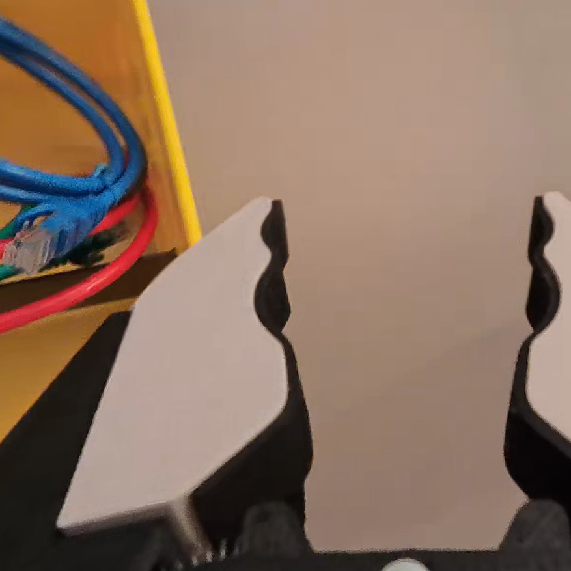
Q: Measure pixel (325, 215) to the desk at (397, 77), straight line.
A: About 12.0 centimeters
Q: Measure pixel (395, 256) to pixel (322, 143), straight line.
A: About 8.7 centimeters
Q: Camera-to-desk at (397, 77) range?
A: About 35.2 centimeters
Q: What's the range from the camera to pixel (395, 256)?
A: About 32.7 centimeters
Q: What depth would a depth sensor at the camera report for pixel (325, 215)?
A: About 32.7 centimeters
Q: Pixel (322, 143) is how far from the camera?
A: About 33.6 centimeters
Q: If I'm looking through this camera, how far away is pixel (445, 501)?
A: About 30.3 centimeters
